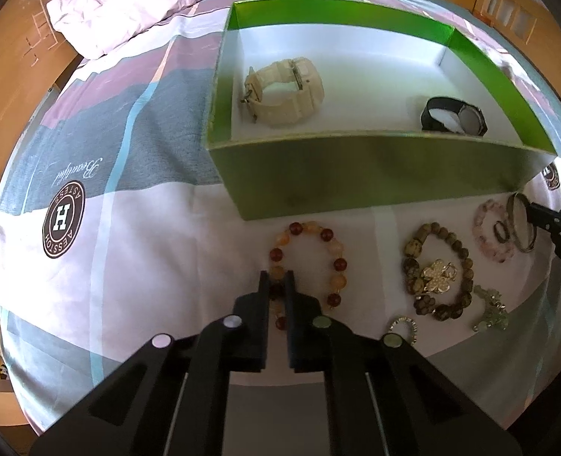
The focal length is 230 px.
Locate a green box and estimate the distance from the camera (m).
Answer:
(350, 176), 0.102 m

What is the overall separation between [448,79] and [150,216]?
370mm

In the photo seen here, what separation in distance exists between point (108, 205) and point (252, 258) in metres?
0.13

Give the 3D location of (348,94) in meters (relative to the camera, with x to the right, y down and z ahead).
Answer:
(0.063, -0.121, 0.178)

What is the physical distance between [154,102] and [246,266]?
19.6 cm

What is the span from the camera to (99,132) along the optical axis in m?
0.18

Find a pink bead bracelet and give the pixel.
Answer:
(488, 225)

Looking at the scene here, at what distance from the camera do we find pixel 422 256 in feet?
0.43

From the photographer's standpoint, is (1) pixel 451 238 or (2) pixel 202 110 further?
(2) pixel 202 110

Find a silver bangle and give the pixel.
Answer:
[521, 225]

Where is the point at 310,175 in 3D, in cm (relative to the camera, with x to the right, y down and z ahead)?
(1.3, -2.3, 9.9)

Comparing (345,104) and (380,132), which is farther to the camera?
(345,104)

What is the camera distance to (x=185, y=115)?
0.18 metres

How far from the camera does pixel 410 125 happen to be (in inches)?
6.50

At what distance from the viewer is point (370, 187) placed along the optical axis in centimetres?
11.6

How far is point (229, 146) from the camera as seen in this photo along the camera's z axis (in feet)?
0.25

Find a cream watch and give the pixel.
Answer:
(284, 92)

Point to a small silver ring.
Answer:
[405,329]

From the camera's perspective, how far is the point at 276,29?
17.4cm

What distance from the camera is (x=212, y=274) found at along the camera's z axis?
13.2 cm

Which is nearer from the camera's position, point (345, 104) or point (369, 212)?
point (369, 212)

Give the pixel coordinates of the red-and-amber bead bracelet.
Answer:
[334,251]

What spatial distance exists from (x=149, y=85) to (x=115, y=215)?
0.17 meters
